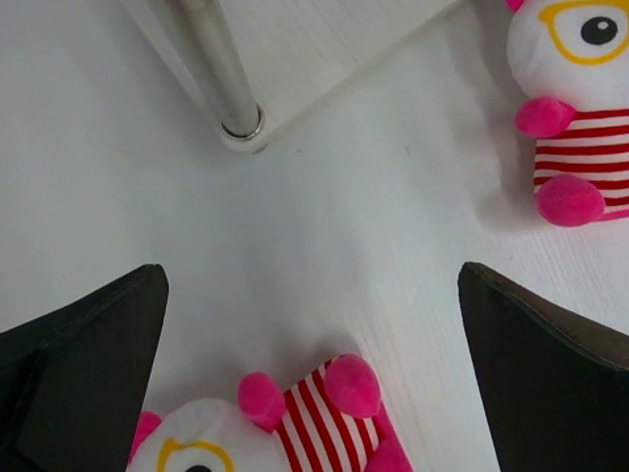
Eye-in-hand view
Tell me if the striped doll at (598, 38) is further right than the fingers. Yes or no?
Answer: Yes.
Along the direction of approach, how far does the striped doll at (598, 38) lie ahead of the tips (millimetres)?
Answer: 223 millimetres or so.
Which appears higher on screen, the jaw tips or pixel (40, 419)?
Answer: In the photo, the jaw tips appear higher than pixel (40, 419).
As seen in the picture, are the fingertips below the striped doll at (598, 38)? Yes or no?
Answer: Yes.
